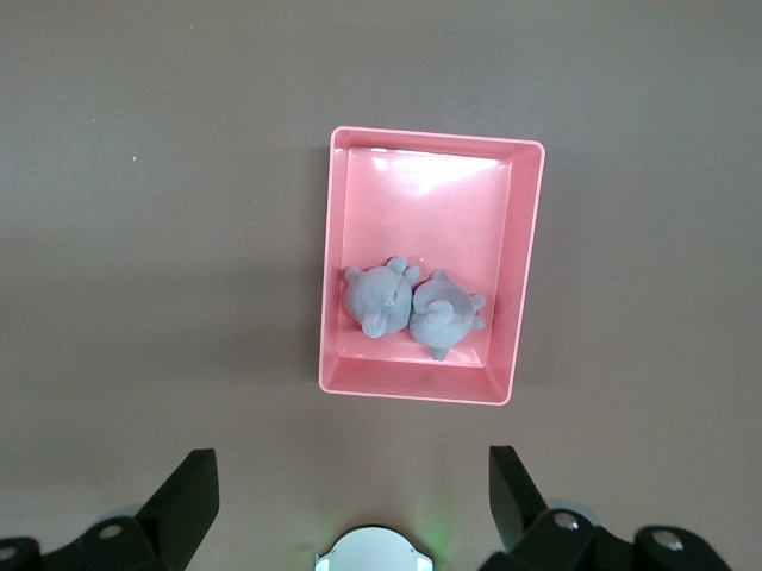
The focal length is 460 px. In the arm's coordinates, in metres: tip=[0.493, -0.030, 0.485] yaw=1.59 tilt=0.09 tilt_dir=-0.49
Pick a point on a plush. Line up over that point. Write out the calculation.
Plush: pixel (379, 292)
Where the gripper would land: (387, 263)
Error right in the picture ≈ -0.011 m
Error up in the picture ≈ -0.030 m
Picture right, in the arm's axes = (cos(yaw), sin(yaw)) = (cos(1.59), sin(1.59)) = (-0.019, 1.000)
Picture up, in the arm's axes = (-sin(yaw), cos(yaw)) = (-1.000, -0.019)
Move = error right · picture right + error up · picture up = -0.011 · (-0.019, 1.000) + (-0.030) · (-1.000, -0.019) = (0.030, -0.010) m
Target = tip + move = (0.493, -0.030) + (0.030, -0.010) = (0.523, -0.040) m
Distance to move = √(0.030² + (-0.010)²) = 0.032 m
Lined up before the move (within 0.02 m)? 0.032 ≥ 0.02, so no
